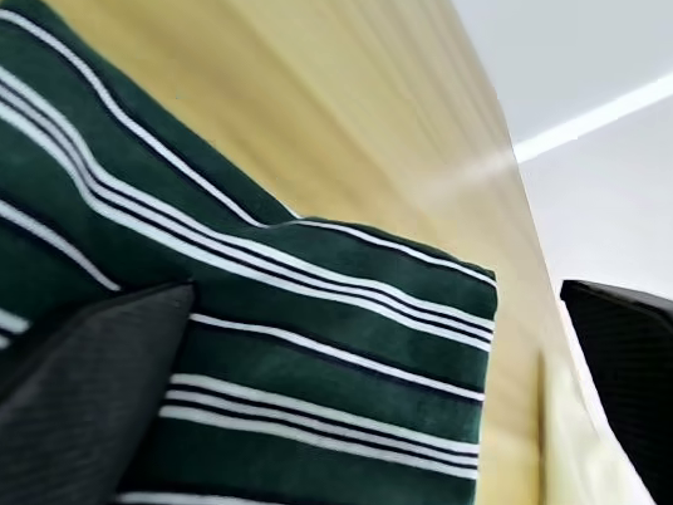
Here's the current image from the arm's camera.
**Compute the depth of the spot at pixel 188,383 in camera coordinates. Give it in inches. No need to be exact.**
~3 in.

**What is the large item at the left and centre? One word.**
Cloth

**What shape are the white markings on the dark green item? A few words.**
Long, thin lines

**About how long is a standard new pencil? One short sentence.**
A standard new pencil is about 19 cm long.

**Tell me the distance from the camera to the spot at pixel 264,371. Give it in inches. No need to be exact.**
~3 in.

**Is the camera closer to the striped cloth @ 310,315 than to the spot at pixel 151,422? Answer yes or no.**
No.

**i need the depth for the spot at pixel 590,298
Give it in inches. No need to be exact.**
~3 in.

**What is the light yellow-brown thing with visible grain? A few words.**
A wooden surface

